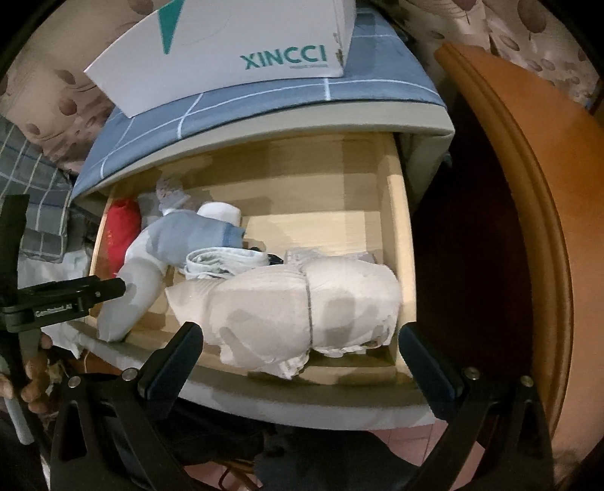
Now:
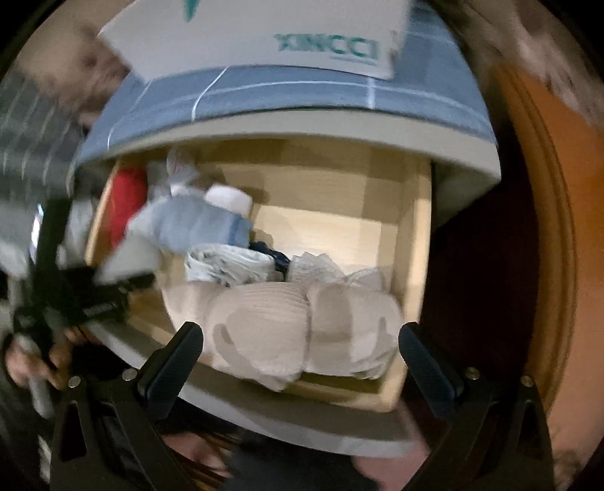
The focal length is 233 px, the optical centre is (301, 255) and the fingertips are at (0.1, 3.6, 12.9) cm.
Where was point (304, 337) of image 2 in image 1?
[305, 320]
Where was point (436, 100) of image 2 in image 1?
[385, 83]
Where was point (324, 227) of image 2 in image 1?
[312, 226]
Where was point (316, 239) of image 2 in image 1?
[306, 237]
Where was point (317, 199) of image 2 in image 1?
[301, 202]
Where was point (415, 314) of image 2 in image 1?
[410, 290]
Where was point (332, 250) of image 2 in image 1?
[323, 245]
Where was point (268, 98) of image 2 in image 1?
[241, 108]
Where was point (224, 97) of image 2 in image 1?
[204, 114]
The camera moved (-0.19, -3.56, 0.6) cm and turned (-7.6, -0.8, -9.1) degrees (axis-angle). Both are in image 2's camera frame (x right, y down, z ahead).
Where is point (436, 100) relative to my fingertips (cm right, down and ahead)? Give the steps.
Match in image 1: (385, 83)
Lens distortion: too large to triangulate
Estimated depth: about 11.2 cm
Right of the camera: about 9.2 cm
Down from the camera: about -10.6 cm
From the fingertips = (right, down, depth) - fingertips = (9.2, -10.6, 11.2) - (0.1, 3.6, 12.9) = (9.1, -14.2, -1.7) cm
Between the fingers? no
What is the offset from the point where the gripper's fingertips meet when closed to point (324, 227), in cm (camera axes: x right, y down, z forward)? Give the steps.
Match in image 1: (312, 226)
Lens distortion: small
With the camera's turn undone = (312, 226) rotated by (7.6, 0.8, 9.1) degrees = (323, 196)
Disparity in y = 196 - 227 = -31 px
Pixels from centre = 196 - 255 = -59 px
Depth = (focal length * move down - pixels from centre * move ahead) / disparity = (233 * (-3.56) - (-59) * 0.6) / (-31) = (-829.48 - (-35.4)) / (-31) = -794.08 / (-31) = 25.6 cm
Right of the camera = (x - centre x) * depth / focal length = (324 - 301) * 25.6 / 233 = 2.5 cm
Down from the camera = (y - centre y) * depth / focal length = (227 - 255) * 25.6 / 233 = -3.1 cm
From the fingertips = (right, down, depth) - fingertips = (2.5, -3.1, 25.6) - (0.1, 3.6, 12.9) = (2.4, -6.7, 12.7) cm
Between the fingers? no
